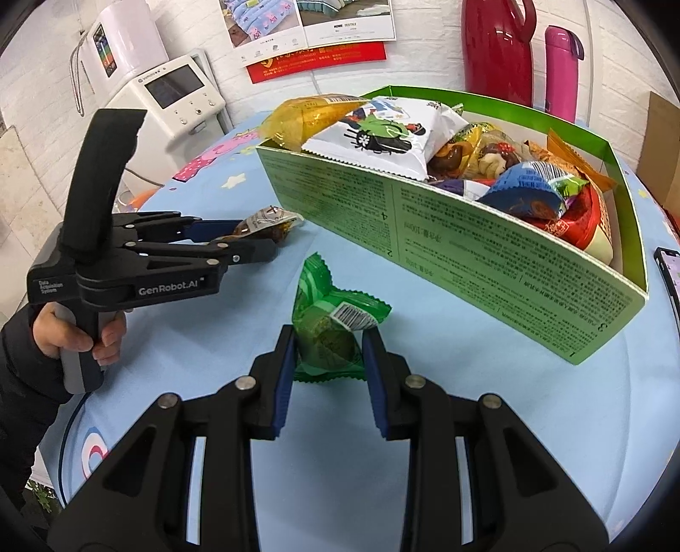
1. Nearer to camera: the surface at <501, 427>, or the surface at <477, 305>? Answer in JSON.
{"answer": "surface at <501, 427>"}
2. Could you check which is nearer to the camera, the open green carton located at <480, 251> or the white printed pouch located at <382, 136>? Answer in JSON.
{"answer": "open green carton"}
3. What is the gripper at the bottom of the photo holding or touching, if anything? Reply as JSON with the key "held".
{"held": "green snack packet"}
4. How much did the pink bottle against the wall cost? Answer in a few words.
Can't tell from the photo.
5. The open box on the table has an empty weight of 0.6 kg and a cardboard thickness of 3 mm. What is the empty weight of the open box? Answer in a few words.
0.6 kg
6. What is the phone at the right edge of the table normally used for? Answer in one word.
Communication
